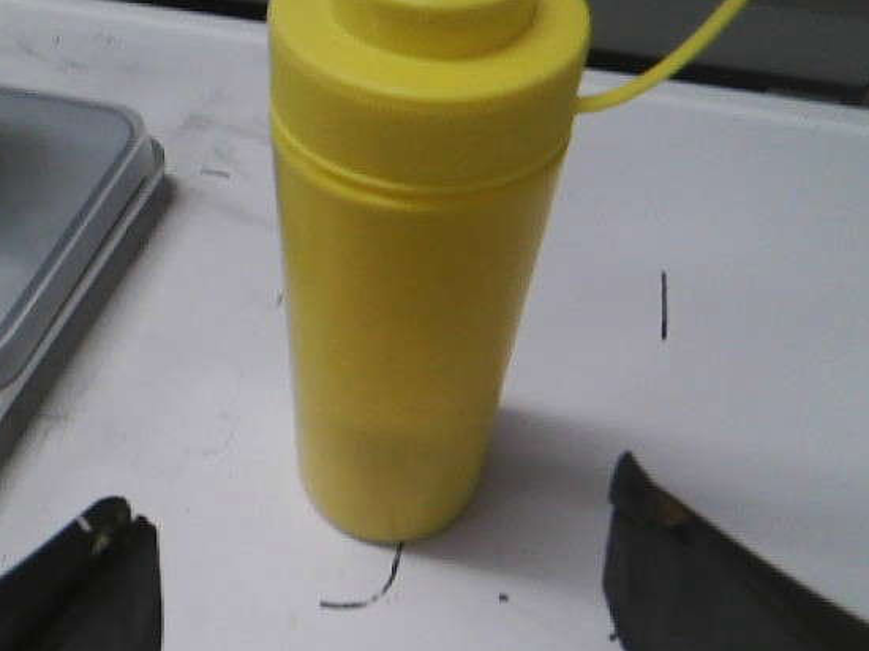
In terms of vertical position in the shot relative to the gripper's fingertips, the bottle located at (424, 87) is further up.
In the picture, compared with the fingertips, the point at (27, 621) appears lower.
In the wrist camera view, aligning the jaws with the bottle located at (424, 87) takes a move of 0.3 inches to the right and 2.5 inches up.
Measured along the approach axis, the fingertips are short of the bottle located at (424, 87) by 1.6 inches.
